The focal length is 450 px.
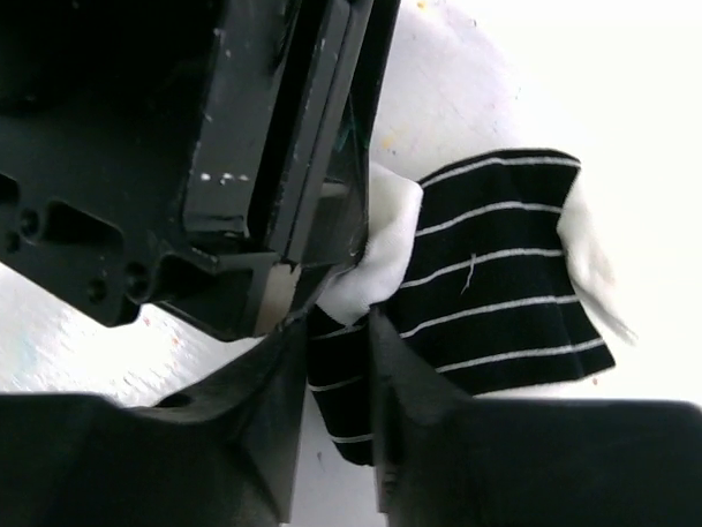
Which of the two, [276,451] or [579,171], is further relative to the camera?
[579,171]

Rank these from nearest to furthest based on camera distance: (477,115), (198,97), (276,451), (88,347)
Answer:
(198,97)
(276,451)
(88,347)
(477,115)

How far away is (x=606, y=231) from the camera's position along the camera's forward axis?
7.00 inches

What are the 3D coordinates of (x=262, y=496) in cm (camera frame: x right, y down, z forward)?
(-1.5, 3.9, 7.6)

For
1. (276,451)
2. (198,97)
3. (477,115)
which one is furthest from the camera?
(477,115)

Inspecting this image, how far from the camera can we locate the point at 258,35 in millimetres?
49

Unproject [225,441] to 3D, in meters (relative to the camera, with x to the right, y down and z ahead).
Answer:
(-0.015, 0.022, 0.055)

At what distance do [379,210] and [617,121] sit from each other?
0.12 metres

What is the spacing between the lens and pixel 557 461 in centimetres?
3.1

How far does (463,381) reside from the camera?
153 millimetres

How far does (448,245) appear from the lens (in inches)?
6.28

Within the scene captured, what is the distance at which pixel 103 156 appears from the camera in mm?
52

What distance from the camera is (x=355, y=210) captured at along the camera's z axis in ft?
0.39

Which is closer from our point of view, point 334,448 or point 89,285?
point 89,285

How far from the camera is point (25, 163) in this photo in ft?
0.19

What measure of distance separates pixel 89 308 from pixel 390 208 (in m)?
0.10

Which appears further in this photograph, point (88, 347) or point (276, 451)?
point (88, 347)

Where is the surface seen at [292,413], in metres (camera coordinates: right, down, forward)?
(-0.014, 0.035, 0.106)

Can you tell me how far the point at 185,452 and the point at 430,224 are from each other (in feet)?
0.41

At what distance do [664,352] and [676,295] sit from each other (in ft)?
0.08

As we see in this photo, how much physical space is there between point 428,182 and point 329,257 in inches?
2.50

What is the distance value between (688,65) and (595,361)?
5.35 inches

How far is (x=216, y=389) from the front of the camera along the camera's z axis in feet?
0.27
